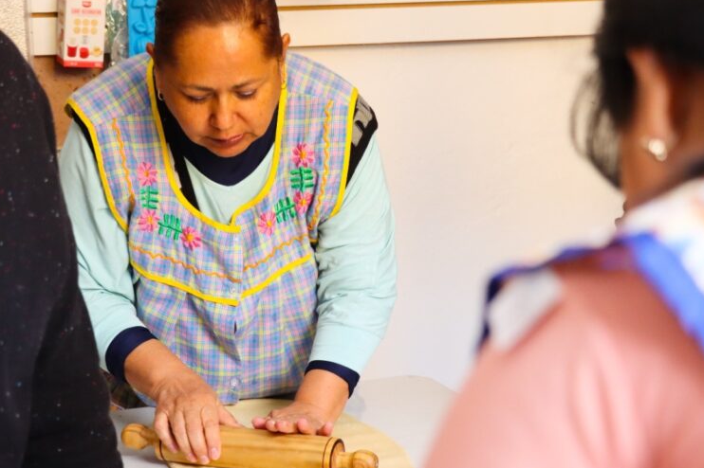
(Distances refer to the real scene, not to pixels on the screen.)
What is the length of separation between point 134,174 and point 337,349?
477 millimetres

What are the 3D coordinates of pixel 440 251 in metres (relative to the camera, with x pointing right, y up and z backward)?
(0.25, -0.05, -3.25)

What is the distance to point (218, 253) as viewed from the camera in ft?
6.79

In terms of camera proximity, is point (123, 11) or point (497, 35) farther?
point (497, 35)

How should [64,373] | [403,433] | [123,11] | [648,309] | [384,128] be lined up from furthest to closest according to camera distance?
1. [384,128]
2. [123,11]
3. [403,433]
4. [64,373]
5. [648,309]

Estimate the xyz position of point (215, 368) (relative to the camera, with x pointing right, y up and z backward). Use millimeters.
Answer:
(-246, -243, -2115)

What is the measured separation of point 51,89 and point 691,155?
2.21m

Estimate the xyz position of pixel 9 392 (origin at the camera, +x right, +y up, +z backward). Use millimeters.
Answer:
(-304, -141, -1034)

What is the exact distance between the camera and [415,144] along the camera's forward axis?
313 cm

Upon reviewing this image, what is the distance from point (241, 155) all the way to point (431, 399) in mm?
574

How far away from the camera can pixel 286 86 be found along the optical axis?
2.17 metres

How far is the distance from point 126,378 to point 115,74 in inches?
22.4

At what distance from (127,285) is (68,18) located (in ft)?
2.41

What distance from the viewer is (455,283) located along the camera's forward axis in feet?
10.8

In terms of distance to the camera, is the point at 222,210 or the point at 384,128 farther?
the point at 384,128

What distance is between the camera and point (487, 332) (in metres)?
0.64

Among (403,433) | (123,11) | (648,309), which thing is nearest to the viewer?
(648,309)

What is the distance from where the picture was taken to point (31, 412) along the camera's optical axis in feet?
3.65

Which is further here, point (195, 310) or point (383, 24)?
point (383, 24)

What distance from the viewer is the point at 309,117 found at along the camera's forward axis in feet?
7.08

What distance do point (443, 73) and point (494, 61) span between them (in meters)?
0.16

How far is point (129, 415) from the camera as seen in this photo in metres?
2.07

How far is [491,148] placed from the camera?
325 centimetres
